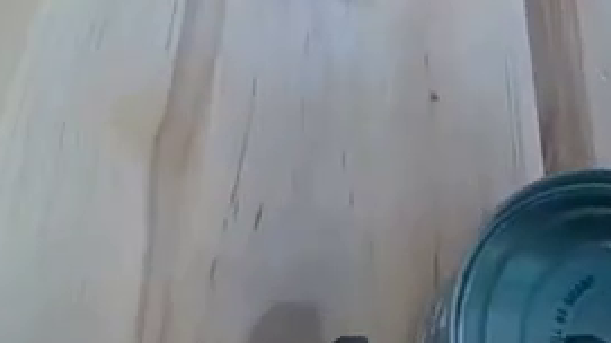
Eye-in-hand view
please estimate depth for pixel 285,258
Approximately 16.4 centimeters.
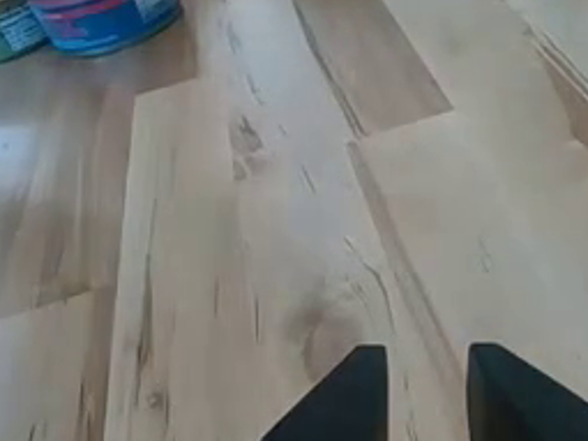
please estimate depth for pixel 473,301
Approximately 20.2 centimeters.
